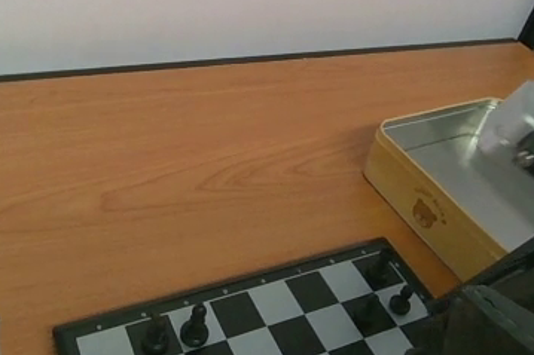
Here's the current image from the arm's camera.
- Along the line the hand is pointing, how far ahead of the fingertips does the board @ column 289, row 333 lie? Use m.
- 0.235 m
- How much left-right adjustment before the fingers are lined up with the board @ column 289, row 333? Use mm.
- right: 49 mm
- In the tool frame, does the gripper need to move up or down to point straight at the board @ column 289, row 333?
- down
